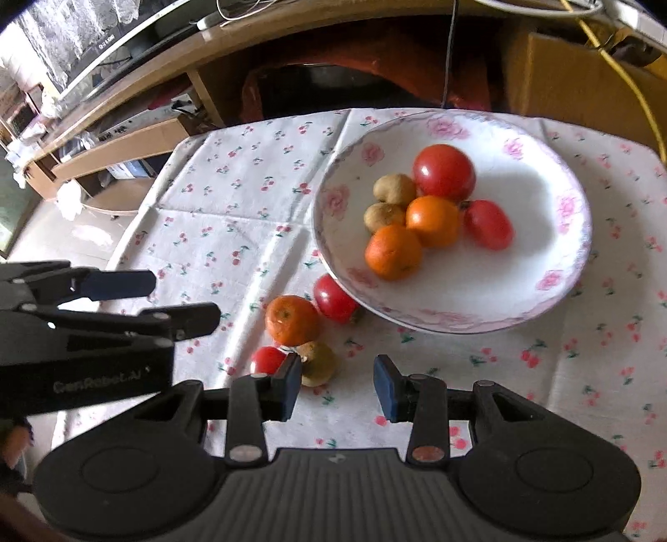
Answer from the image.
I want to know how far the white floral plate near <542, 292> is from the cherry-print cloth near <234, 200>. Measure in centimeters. That's roughly 26.3 cm.
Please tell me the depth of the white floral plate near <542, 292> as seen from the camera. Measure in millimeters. Its depth is about 141 mm.
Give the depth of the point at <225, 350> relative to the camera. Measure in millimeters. About 208 mm from the camera.
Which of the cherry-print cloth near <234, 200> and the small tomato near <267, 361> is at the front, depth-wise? That would be the small tomato.
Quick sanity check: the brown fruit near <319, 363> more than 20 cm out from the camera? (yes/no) no
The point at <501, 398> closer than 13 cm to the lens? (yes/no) yes
